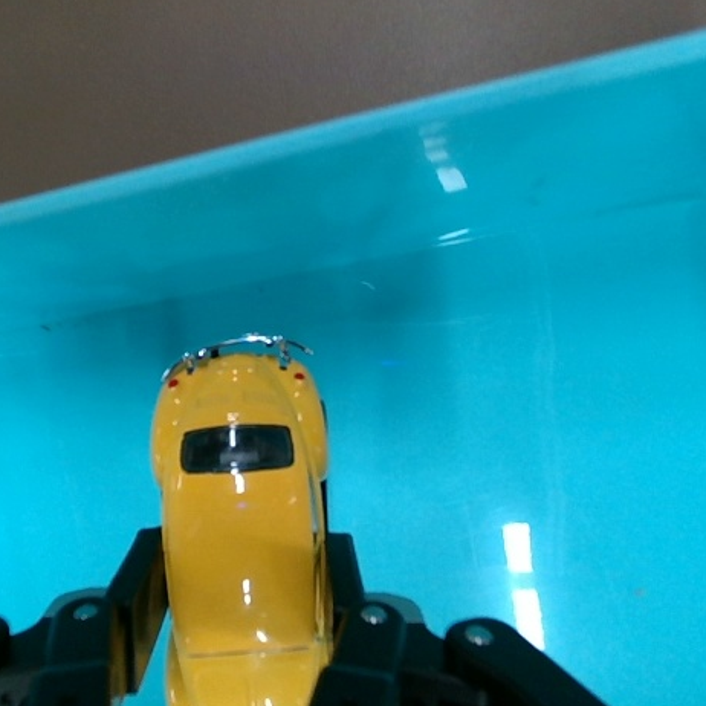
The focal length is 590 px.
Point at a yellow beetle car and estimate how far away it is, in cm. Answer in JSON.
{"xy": [239, 428], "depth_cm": 14.5}
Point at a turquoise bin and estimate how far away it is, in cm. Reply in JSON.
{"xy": [520, 268], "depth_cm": 19.2}
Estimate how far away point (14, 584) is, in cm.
23.1
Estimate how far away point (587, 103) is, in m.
0.122
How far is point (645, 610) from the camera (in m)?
0.187
